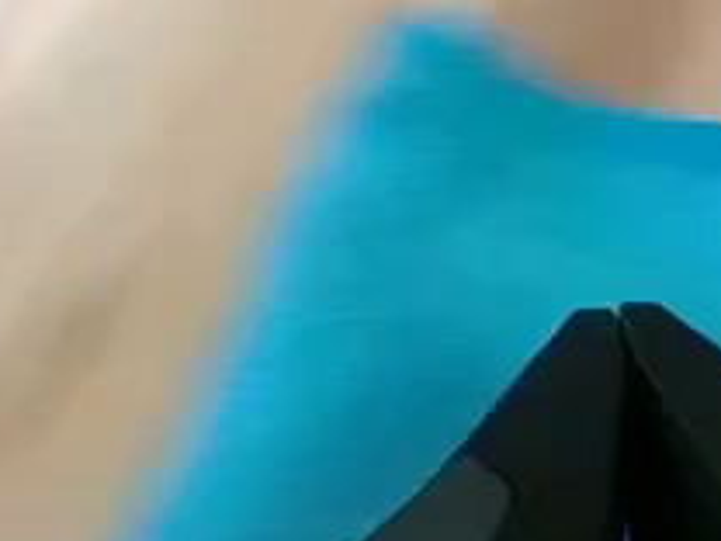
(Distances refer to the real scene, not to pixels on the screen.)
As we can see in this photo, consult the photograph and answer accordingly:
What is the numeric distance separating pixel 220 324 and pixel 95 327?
0.020 m

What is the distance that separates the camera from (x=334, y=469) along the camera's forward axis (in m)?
0.135

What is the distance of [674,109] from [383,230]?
4.6 cm

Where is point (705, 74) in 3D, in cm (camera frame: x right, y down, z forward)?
(5.1, -2.9, 15.9)

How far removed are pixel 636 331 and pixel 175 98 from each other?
0.117 m

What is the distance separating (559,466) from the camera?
0.072m

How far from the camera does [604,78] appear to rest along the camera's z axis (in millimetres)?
165

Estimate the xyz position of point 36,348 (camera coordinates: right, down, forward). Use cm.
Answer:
(-4.6, 1.1, 17.2)

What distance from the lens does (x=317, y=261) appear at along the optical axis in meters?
0.154

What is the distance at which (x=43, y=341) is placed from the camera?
0.566 feet

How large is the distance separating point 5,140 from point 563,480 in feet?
0.511

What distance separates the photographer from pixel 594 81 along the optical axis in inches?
6.52

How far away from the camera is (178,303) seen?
0.550ft

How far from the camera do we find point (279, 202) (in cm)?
17.3

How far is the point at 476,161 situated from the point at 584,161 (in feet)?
0.050

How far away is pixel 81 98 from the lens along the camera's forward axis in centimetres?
20.2

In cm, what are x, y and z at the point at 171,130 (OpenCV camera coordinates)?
(-3.1, -2.4, 19.0)

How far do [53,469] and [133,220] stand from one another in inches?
1.62

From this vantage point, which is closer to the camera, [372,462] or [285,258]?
[372,462]
